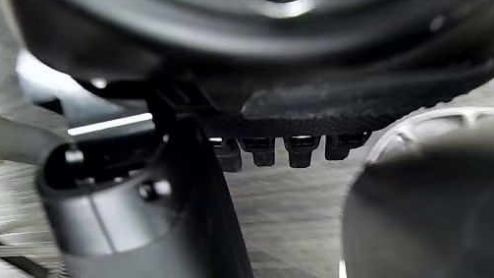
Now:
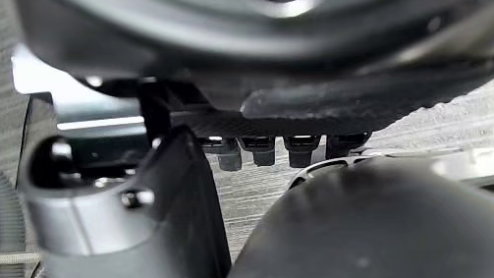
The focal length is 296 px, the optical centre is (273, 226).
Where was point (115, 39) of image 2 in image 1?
on the gripper
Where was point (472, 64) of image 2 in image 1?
on the gripper
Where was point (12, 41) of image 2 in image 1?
hidden
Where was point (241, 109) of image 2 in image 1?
on the gripper
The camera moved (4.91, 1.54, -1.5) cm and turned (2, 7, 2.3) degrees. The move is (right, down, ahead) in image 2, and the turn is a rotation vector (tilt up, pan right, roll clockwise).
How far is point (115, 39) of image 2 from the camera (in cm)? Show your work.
In image 1: it moves with the camera, so can't triangulate
Depth by eye ~ 4.4 cm
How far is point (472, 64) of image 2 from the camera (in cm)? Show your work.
In image 1: it moves with the camera, so can't triangulate
Depth by eye ~ 4.8 cm
